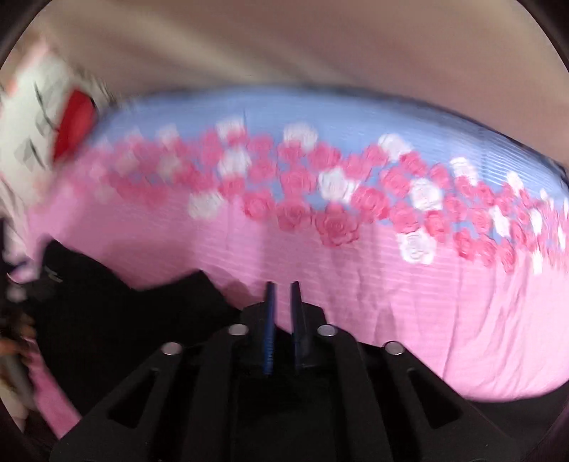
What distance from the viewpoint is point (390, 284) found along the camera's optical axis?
15.6 centimetres

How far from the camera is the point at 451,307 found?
0.139 m

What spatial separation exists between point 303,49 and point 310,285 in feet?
0.789

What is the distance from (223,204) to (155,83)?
0.289 meters

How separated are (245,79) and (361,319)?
0.325 m

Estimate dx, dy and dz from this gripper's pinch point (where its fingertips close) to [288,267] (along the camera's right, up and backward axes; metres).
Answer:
(0.001, 0.008, -0.043)

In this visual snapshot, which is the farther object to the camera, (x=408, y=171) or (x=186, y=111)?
(x=186, y=111)

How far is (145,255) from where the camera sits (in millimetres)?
192

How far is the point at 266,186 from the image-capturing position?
211 mm

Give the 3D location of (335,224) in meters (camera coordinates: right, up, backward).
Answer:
(0.042, 0.006, -0.185)

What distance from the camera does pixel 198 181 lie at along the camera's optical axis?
0.226 metres

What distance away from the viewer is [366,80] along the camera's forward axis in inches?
8.02

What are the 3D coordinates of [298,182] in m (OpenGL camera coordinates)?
(0.012, 0.047, -0.208)

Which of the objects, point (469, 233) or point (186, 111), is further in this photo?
point (186, 111)

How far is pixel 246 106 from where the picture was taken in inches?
10.98

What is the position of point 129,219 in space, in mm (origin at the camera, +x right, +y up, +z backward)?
(-192, 14, -217)

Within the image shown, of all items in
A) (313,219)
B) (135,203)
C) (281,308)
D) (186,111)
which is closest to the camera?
(281,308)

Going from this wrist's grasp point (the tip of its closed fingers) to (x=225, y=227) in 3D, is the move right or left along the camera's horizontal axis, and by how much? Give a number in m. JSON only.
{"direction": "left", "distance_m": 0.058}

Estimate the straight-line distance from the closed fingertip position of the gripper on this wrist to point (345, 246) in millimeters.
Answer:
70

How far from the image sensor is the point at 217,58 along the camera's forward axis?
211mm

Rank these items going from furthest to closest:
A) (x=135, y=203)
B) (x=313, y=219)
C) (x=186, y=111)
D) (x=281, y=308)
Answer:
(x=186, y=111), (x=135, y=203), (x=313, y=219), (x=281, y=308)

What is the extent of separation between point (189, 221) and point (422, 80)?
29.4cm

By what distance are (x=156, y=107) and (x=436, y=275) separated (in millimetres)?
522

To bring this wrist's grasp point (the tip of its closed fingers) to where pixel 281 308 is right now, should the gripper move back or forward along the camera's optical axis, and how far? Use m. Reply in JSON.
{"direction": "forward", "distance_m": 0.028}

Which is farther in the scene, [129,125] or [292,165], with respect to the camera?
[129,125]

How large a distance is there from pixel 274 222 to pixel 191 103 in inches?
11.63

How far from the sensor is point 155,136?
288 millimetres
